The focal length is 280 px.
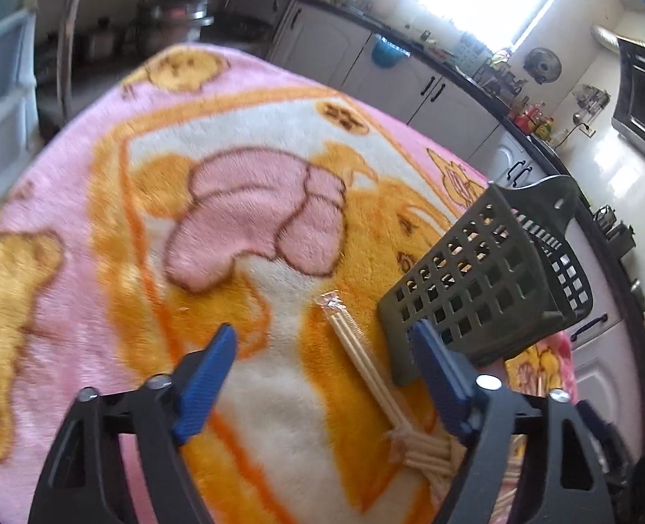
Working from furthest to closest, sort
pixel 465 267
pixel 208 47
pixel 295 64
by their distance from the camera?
pixel 295 64 > pixel 208 47 > pixel 465 267

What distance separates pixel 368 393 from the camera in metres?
0.16

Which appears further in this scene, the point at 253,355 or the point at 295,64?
the point at 295,64

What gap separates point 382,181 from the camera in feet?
1.01

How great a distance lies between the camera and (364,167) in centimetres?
30.8

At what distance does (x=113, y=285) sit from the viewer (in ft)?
0.41

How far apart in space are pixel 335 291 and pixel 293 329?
0.143ft

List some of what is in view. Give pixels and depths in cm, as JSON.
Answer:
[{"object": "pink blanket", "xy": [111, 225], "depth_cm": 14.1}]

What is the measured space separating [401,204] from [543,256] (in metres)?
0.17

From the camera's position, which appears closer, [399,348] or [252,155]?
[399,348]

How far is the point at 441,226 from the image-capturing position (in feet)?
1.03

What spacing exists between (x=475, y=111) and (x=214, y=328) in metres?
1.55

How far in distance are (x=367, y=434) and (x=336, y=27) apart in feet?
4.91

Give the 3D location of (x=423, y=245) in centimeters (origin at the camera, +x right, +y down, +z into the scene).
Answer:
(10.5, -1.8, 27.3)

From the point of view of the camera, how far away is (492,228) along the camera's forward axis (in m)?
0.12

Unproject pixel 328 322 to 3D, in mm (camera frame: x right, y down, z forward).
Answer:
(4, 39, 175)

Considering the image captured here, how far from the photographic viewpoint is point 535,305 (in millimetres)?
93

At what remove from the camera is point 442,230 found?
1.019 ft
